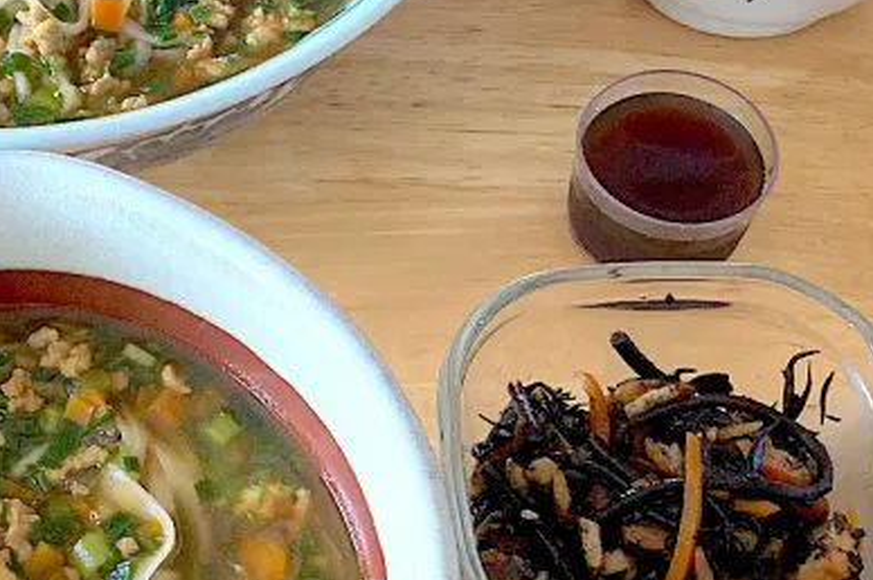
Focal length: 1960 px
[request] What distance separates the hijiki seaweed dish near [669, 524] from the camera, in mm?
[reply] It's 377 mm away.
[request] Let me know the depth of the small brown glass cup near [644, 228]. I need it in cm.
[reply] About 41.5 cm from the camera.
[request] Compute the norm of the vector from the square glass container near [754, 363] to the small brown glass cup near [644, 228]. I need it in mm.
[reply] Around 36 mm, point to point.
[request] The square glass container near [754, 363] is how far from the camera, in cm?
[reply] Somewhere near 40.9 cm.
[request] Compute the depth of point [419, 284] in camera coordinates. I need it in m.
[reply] Estimated at 0.432 m.
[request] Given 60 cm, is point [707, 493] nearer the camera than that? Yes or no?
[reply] yes
